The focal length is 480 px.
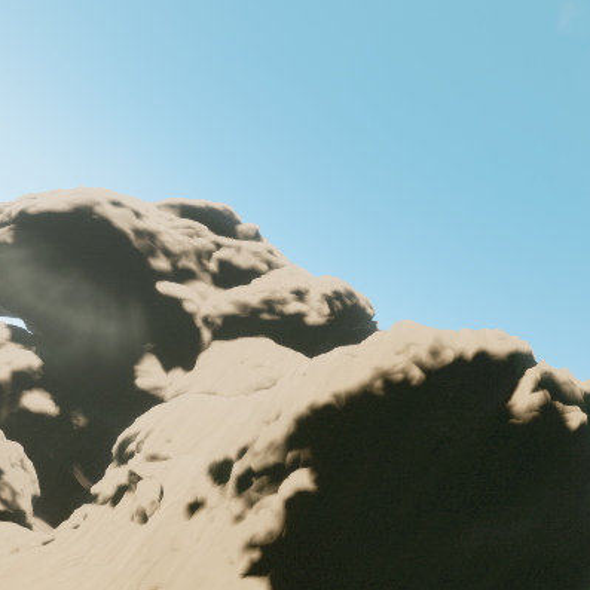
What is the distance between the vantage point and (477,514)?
25.1 metres

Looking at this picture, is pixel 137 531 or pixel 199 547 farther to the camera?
pixel 137 531

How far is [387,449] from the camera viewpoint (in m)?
27.0

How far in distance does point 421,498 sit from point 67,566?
79.8 feet

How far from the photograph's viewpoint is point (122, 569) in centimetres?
2865

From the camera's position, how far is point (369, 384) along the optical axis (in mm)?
28103

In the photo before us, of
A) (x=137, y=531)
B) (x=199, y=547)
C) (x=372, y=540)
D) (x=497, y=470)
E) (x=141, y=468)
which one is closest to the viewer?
(x=497, y=470)

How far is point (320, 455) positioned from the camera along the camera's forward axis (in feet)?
87.1

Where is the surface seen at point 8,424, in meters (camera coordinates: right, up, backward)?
(-46.64, -20.80, -85.99)

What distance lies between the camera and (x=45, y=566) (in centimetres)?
3507

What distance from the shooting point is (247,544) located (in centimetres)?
2653

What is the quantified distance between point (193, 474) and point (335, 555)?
39.5ft

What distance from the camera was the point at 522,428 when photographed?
2560 centimetres

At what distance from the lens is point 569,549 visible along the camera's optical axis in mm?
27351

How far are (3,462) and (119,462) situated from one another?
24.2 meters

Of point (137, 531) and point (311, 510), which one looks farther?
point (137, 531)

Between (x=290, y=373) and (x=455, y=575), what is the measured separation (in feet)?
102

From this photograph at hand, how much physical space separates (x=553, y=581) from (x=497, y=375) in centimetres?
1114

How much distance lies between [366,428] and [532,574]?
38.5ft

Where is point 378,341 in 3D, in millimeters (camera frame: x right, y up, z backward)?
(5548, -2919, -30944)

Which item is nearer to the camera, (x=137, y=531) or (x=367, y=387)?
(x=367, y=387)

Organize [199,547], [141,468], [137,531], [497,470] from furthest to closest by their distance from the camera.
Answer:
[141,468]
[137,531]
[199,547]
[497,470]

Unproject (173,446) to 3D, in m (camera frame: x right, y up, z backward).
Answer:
(-10.10, -12.77, -43.73)
